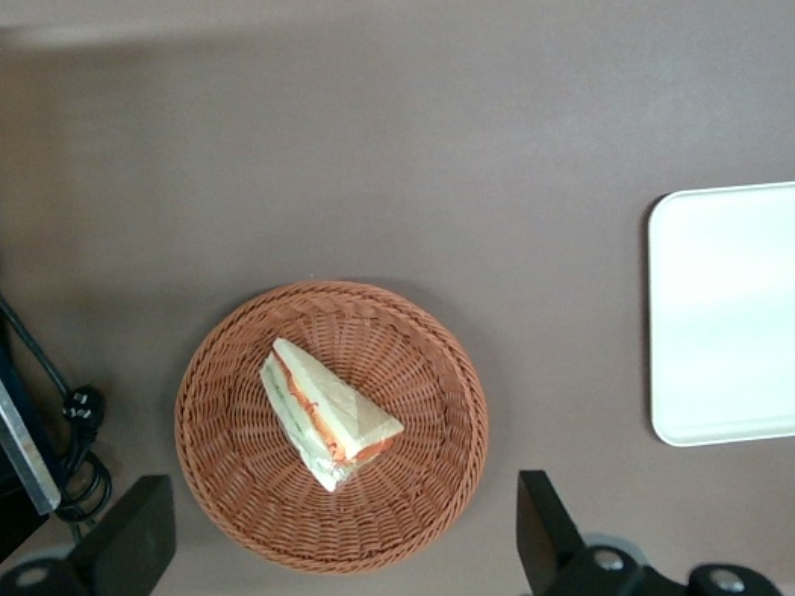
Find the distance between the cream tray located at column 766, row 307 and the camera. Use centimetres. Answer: Approximately 59.4 centimetres
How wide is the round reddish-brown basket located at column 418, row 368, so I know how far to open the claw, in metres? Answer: Approximately 0.293 metres
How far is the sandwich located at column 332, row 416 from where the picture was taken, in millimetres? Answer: Approximately 497 millimetres
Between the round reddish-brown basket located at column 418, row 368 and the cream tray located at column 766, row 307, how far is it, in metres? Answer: Approximately 0.359 metres
